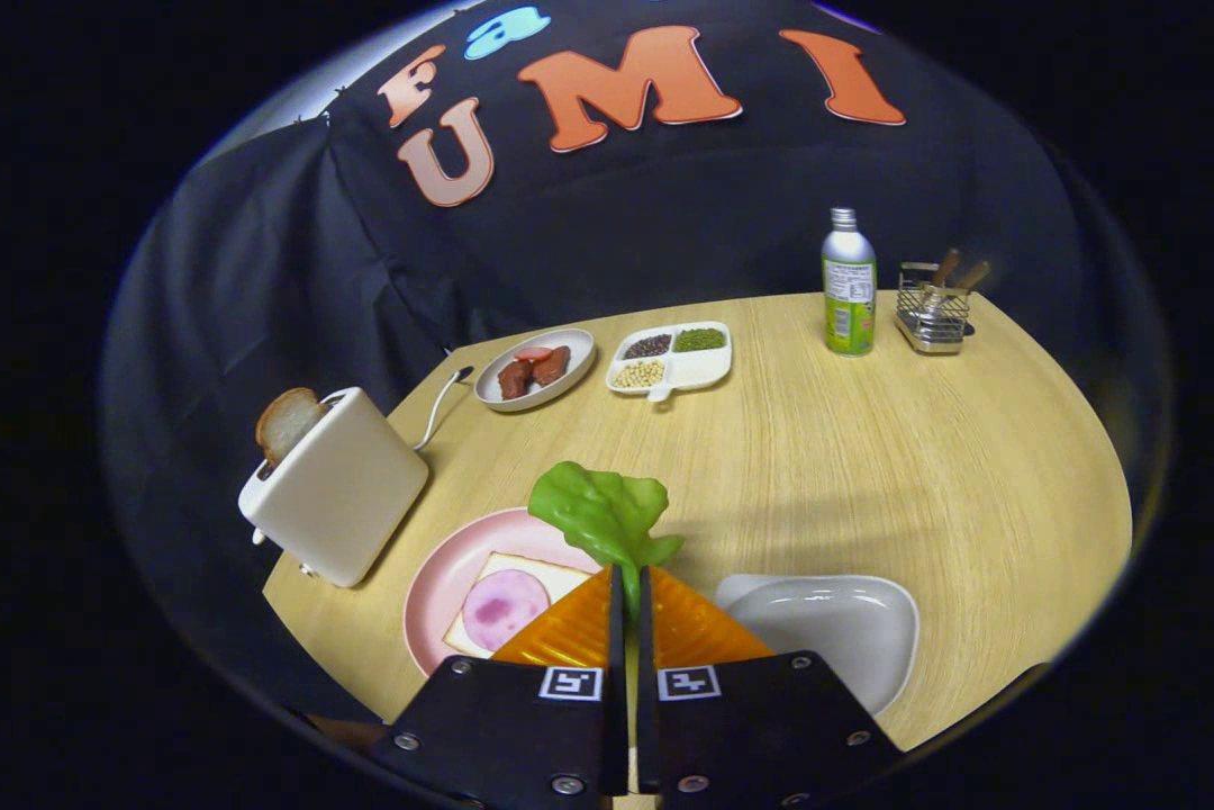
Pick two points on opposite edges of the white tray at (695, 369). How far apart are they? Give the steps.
True size ≈ 16.3 cm
Edge pixels: (606, 374), (732, 349)
Size in the image = sqrt((732 - 606)^2 + (374 - 349)^2) = 128 px
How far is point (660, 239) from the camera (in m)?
0.631
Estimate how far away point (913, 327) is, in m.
0.340
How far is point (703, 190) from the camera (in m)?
0.527
